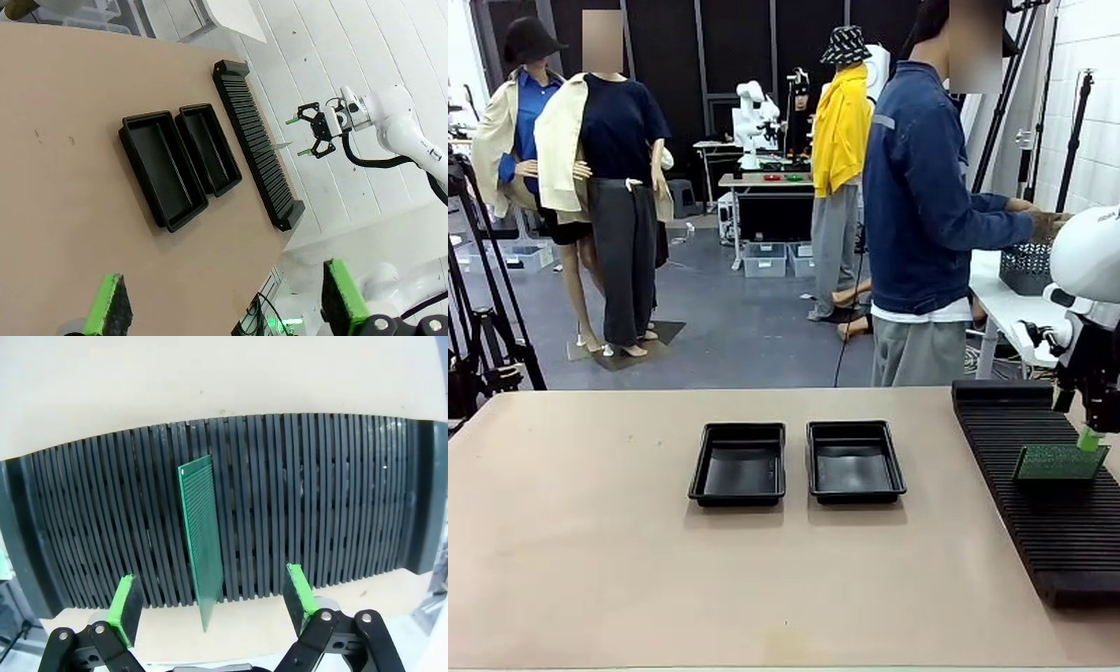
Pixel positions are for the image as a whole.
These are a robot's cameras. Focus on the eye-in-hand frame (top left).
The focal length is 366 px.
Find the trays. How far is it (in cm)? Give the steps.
Location: (161, 172)
Opposite edges: (140, 114), (186, 222)
Apparent span = √((186 − 140)² + (222 − 114)²) = 117 px
Physical span ≈ 19.2 cm
Depth = focal length × physical span / apparent span = 366 × 19.2 / 117 = 60.1 cm
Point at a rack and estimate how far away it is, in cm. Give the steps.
Location: (256, 144)
Opposite edges: (225, 60), (293, 227)
Apparent span = √((293 − 225)² + (227 − 60)²) = 180 px
Physical span ≈ 48.9 cm
Depth = focal length × physical span / apparent span = 366 × 48.9 / 180 = 99.4 cm
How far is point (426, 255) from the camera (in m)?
1.867
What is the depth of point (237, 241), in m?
0.762
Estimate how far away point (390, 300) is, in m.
0.883
